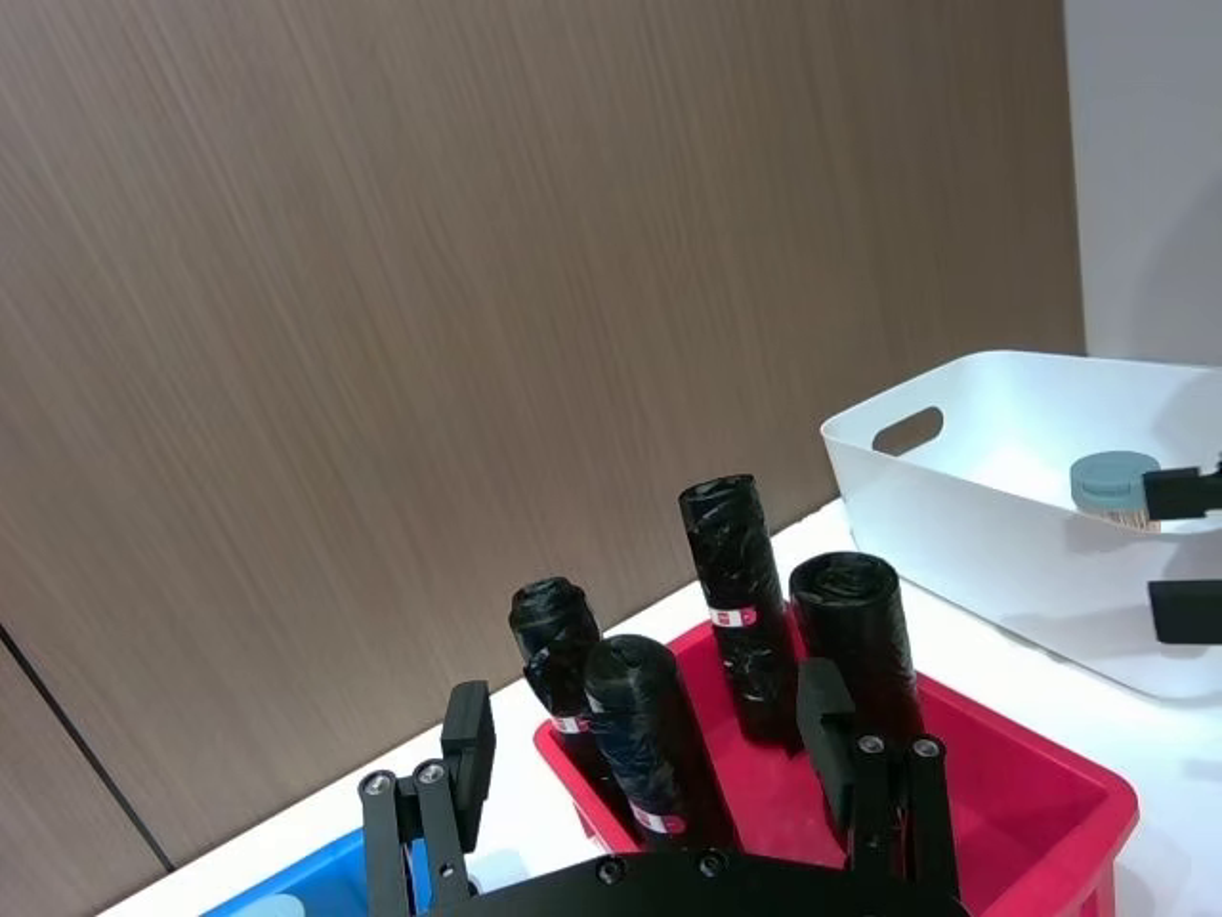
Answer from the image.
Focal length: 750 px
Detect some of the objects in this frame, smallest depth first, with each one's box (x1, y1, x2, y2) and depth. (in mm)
- black plastic bag roll: [584, 634, 737, 850]; 300 mm
- black plastic bag roll: [790, 552, 924, 747]; 304 mm
- red plastic bin: [535, 623, 1138, 917]; 329 mm
- black plastic bag roll: [508, 577, 628, 818]; 378 mm
- black plastic bag roll: [678, 474, 800, 749]; 421 mm
- white plastic basket: [821, 352, 1222, 699]; 457 mm

